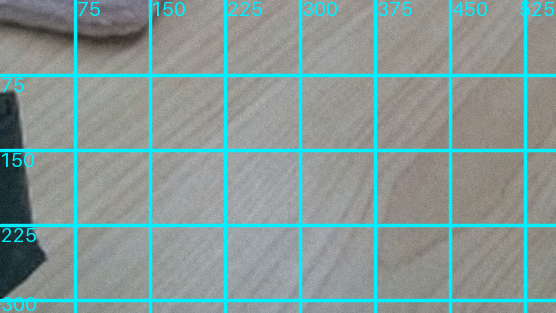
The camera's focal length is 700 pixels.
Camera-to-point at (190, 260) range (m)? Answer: 0.152m
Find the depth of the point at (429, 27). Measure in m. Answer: 0.206m
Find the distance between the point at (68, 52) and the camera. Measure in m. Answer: 0.201m
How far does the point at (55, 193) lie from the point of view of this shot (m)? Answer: 0.165m
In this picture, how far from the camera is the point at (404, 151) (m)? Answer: 0.172m
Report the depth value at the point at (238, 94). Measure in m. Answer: 0.188m
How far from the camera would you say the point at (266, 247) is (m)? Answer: 0.153m
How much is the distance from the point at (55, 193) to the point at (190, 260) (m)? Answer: 0.038m
